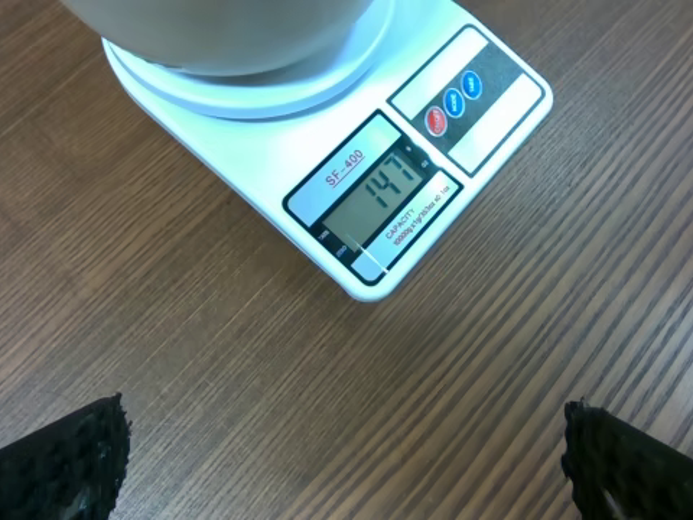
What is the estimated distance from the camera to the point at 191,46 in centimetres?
16.3

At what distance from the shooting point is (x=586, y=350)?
217 mm

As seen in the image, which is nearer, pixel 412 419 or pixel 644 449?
pixel 644 449

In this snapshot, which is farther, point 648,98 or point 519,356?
point 648,98

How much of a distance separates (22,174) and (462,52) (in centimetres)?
22.5

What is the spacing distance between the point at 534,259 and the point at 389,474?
0.122m

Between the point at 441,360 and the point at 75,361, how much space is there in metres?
0.161

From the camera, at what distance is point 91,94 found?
0.798 feet

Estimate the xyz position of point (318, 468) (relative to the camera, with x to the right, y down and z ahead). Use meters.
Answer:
(-0.012, 0.088, 0.197)

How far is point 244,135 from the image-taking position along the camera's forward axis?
0.216 meters

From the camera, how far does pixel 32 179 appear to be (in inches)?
9.00

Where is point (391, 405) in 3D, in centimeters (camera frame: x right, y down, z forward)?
(2.0, 6.4, 20.6)

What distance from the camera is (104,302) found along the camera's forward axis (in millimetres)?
213

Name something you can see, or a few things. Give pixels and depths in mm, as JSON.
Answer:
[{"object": "flat white square scale", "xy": [370, 202], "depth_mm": 212}]

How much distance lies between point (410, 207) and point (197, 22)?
11.3 cm

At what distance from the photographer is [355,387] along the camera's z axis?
0.680ft

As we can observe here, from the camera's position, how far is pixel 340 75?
0.214 metres

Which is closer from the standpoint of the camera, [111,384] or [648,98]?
[111,384]
